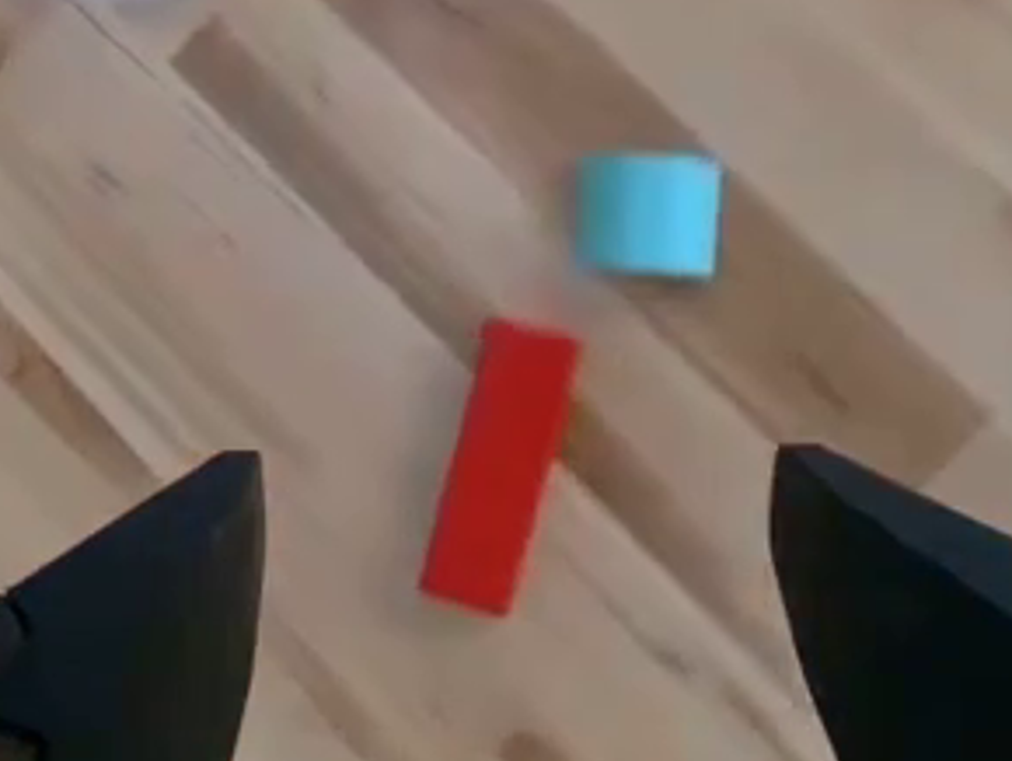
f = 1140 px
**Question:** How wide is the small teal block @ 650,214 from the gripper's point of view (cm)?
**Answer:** 3.8 cm.

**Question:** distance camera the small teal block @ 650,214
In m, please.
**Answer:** 0.291 m.

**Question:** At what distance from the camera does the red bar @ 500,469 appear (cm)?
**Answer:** 30.1 cm.

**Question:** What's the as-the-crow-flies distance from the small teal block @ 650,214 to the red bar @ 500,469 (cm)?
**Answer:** 7.7 cm.

